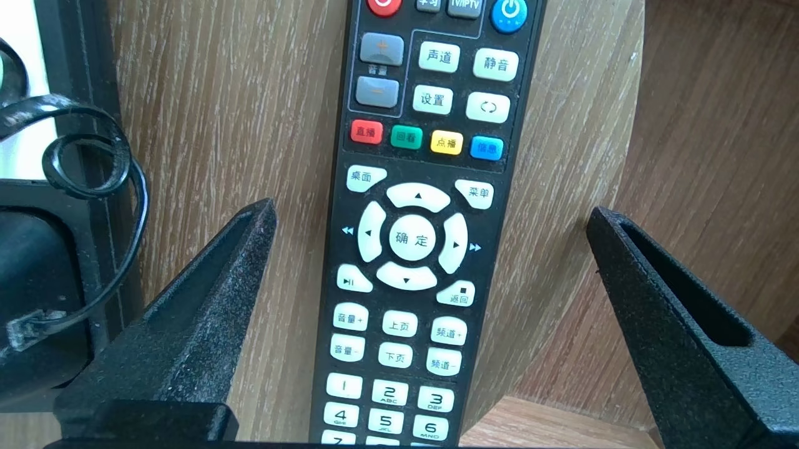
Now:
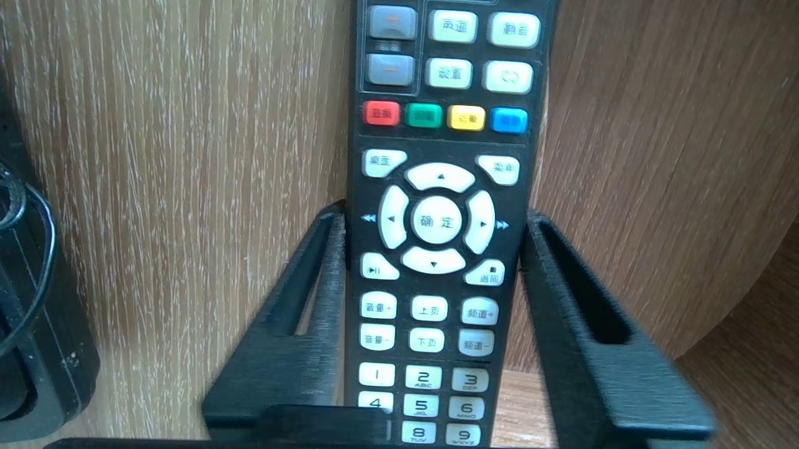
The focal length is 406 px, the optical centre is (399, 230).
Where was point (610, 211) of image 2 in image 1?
hidden
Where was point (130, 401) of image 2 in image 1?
hidden
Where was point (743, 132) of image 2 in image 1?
[781, 188]
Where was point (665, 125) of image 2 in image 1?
[706, 173]
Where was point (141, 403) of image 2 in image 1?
hidden
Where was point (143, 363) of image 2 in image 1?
hidden
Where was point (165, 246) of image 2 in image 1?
hidden
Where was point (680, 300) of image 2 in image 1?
hidden
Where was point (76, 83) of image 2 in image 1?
[178, 63]
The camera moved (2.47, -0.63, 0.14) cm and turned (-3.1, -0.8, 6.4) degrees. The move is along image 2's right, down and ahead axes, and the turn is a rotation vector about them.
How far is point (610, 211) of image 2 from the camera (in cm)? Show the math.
Match in image 1: hidden, so can't triangulate
Depth ≈ 23.1 cm
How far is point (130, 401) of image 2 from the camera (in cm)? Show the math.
Match in image 1: hidden, so can't triangulate
Depth ≈ 15.9 cm
